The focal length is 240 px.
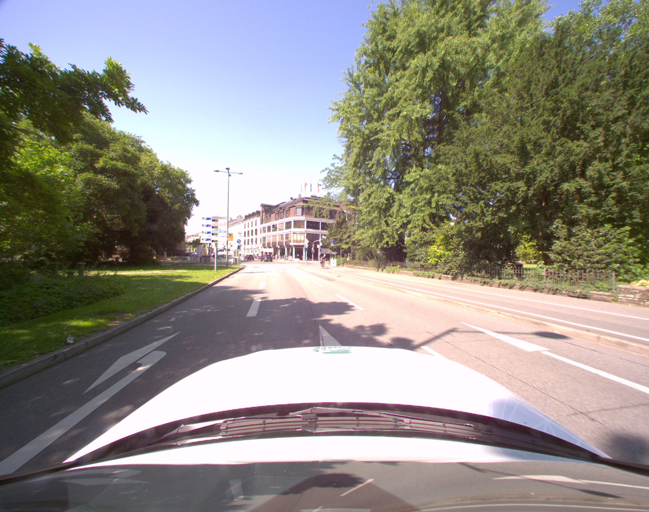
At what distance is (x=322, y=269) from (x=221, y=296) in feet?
63.5

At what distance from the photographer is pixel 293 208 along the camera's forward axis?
6556 cm

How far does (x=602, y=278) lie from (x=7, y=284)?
18.4 metres

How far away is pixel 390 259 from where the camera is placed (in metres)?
22.2

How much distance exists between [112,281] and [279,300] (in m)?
6.63

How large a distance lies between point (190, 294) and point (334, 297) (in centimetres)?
566

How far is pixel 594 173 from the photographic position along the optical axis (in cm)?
826

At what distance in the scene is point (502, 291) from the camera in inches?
399

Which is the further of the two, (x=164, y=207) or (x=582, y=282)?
(x=164, y=207)

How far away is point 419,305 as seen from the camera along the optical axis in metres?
7.87

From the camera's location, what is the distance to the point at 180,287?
10653mm

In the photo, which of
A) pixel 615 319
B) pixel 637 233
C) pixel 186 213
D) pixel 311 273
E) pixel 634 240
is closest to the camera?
pixel 615 319

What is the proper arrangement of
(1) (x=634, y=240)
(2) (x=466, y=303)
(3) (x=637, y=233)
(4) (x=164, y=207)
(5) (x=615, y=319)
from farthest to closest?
1. (4) (x=164, y=207)
2. (1) (x=634, y=240)
3. (3) (x=637, y=233)
4. (2) (x=466, y=303)
5. (5) (x=615, y=319)

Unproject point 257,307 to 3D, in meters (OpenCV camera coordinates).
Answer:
(-2.17, 1.60, 7.36)

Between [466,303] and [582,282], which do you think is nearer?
[466,303]

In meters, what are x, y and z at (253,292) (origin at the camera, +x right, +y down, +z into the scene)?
(-3.30, 1.62, 10.63)

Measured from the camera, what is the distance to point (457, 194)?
10766mm

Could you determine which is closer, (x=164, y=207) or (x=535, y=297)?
(x=535, y=297)

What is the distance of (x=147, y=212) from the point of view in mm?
24788

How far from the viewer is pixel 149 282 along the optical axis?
38.3 ft

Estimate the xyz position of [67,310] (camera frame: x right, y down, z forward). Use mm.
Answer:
(-6303, 1329, 5845)

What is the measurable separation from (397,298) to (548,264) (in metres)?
8.00

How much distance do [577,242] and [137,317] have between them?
14.2 m
